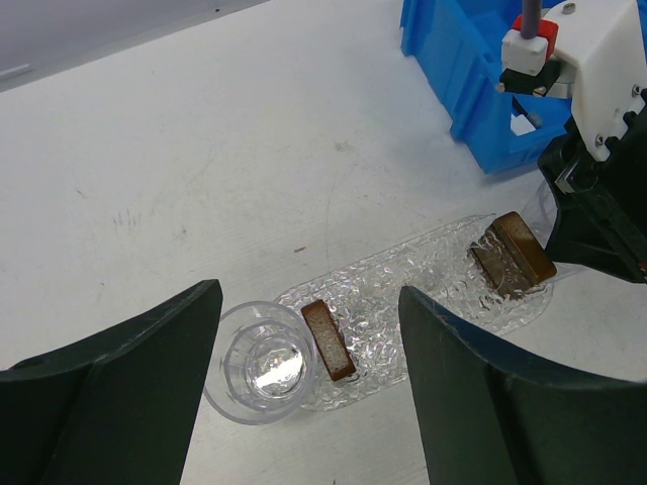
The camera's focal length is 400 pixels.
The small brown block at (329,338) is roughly 19 millimeters across.
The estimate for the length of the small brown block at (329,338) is 57 millimeters.
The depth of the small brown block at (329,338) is 287 millimeters.
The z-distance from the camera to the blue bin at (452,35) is 374 millimeters.
